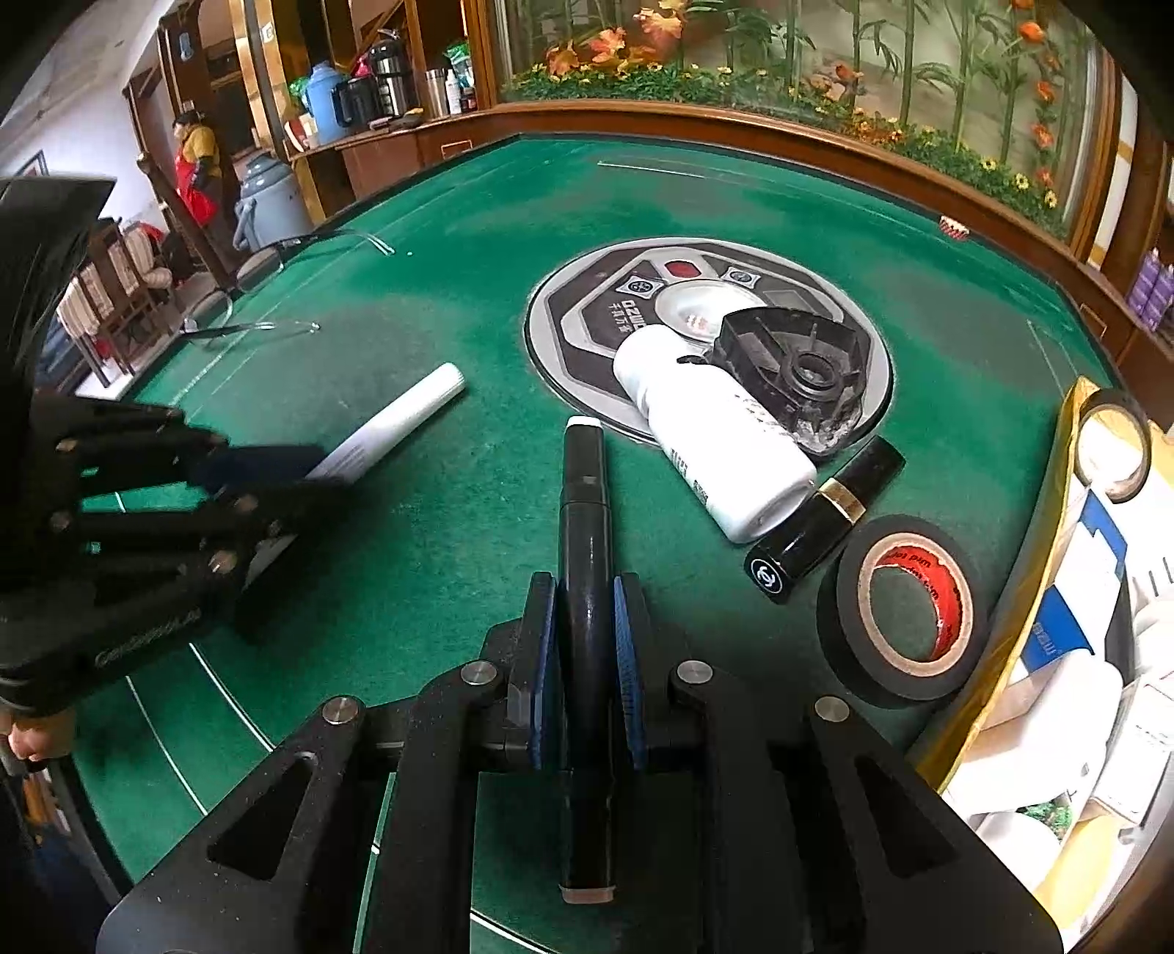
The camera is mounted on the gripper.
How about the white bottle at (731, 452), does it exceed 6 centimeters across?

no

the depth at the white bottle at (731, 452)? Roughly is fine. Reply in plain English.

Close to 13 centimeters.

